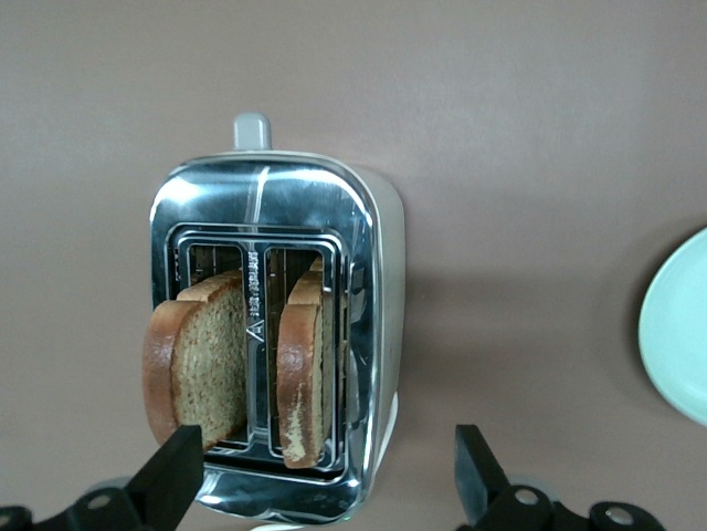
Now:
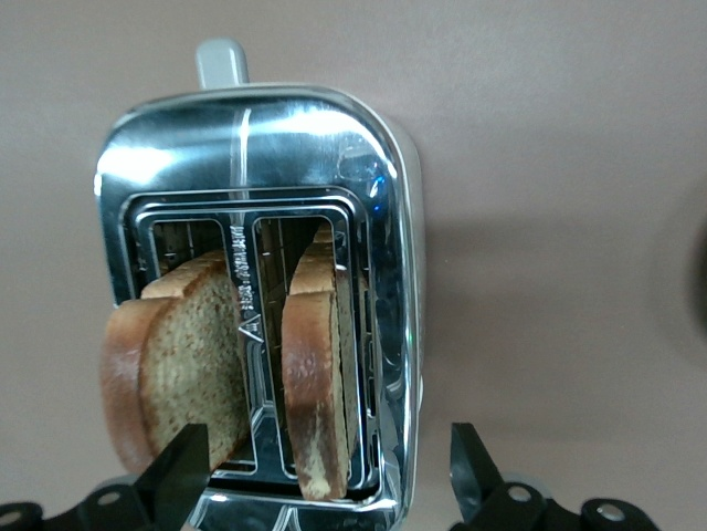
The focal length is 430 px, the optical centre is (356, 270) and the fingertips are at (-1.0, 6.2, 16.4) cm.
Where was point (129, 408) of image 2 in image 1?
[162, 379]
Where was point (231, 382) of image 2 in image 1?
[234, 375]
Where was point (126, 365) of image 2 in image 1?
[163, 346]
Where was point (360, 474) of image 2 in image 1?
[330, 457]
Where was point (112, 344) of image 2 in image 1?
[154, 330]
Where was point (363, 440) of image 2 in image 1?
[335, 429]
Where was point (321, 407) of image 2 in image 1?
[302, 385]
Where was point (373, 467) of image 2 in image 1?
[341, 453]
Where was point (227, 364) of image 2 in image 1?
[233, 360]
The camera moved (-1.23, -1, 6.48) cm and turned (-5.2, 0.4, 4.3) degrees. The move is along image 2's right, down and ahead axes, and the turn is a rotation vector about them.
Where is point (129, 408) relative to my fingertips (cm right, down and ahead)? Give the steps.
Same point in image 1: (162, 379)
Lens distortion: small
Corrected for the turn = (162, 379) rotated by (5.2, -0.4, -4.3) degrees = (169, 353)
Shift in y = 353 - 408 = -55 px
Pixels from centre = 353 - 270 = 83 px
Depth = (focal length × move down - pixels from centre × move ahead) / shift = (430 × (-1) - 83 × 6.48) / (-55) = (-430 - 537.84) / (-55) = -967.84 / (-55) = 17.6 cm
Right of the camera = (x - centre x) × depth / focal length = (129 - 356) × 17.6 / 430 = -9.3 cm
Down from the camera = (y - centre y) × depth / focal length = (408 - 270) × 17.6 / 430 = 5.6 cm
Offset = (right, down, depth) - fingertips = (-9.3, 5.6, 17.6) - (-1.0, 6.2, 16.4) = (-8.3, -0.6, 1.2) cm
Would closing now pinch that exact spot? no
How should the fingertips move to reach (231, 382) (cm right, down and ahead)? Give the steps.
Same point in image 1: (234, 375)
Lens distortion: small
Corrected for the turn = (234, 375) rotated by (5.2, -0.4, -4.3) degrees = (240, 343)
Shift in y = 343 - 382 = -39 px
Pixels from centre = 343 - 270 = 73 px
Depth = (focal length × move down - pixels from centre × move ahead) / shift = (430 × (-1) - 73 × 6.48) / (-39) = (-430 - 473.04) / (-39) = -903.04 / (-39) = 23.2 cm
Right of the camera = (x - centre x) × depth / focal length = (231 - 356) × 23.2 / 430 = -6.7 cm
Down from the camera = (y - centre y) × depth / focal length = (382 - 270) × 23.2 / 430 = 6.0 cm
Offset = (right, down, depth) - fingertips = (-6.7, 6.0, 23.2) - (-1.0, 6.2, 16.4) = (-5.7, -0.2, 6.8) cm
Would closing now pinch that exact spot? no
